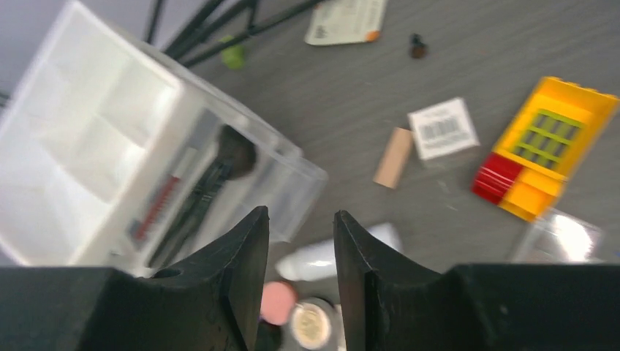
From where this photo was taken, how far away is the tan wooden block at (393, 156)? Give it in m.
0.394
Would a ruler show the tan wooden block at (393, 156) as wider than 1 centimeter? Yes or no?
Yes
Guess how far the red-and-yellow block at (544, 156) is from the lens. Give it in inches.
13.0
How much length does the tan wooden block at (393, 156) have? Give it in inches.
3.0
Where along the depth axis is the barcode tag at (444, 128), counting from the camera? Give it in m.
0.340
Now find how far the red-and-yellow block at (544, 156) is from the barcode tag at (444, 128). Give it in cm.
10.7
